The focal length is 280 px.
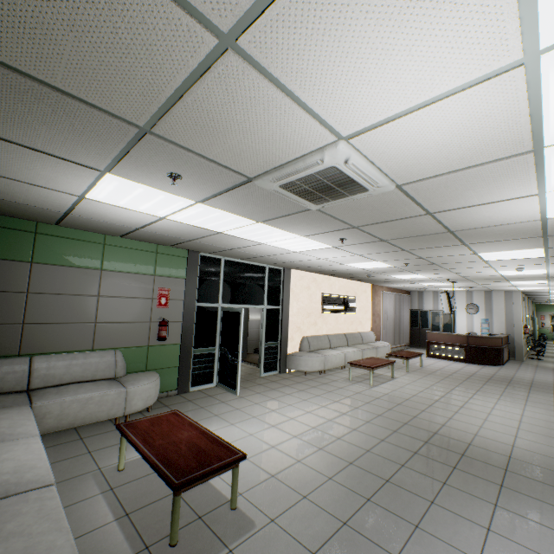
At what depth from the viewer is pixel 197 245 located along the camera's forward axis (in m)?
5.96

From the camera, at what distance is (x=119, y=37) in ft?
4.21

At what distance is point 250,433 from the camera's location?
4.51m

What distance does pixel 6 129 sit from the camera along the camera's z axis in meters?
2.04

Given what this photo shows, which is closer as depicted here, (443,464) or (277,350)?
(443,464)

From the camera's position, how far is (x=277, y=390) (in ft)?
22.3

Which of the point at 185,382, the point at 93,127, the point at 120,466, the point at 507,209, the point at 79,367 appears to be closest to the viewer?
the point at 93,127

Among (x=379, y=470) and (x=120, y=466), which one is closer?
(x=120, y=466)

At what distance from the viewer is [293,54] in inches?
52.2

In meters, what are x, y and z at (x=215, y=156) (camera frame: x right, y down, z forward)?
(-0.50, -1.00, 2.29)

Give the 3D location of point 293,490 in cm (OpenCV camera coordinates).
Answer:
(19, 244, 316)

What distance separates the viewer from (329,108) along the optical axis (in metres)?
1.68

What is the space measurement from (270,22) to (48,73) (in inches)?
49.4

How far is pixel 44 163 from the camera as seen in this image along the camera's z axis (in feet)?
8.34

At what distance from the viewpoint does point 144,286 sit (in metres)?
5.82

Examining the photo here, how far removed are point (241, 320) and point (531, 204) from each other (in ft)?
17.4

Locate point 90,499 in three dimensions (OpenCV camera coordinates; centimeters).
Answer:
(-193, 231, 287)

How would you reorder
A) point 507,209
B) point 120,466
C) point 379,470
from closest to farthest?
point 507,209 < point 120,466 < point 379,470

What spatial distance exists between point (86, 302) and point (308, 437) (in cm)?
457

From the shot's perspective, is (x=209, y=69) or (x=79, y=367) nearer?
(x=209, y=69)

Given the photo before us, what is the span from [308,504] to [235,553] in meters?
0.93

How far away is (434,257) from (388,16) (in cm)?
583

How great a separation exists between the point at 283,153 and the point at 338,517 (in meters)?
3.50
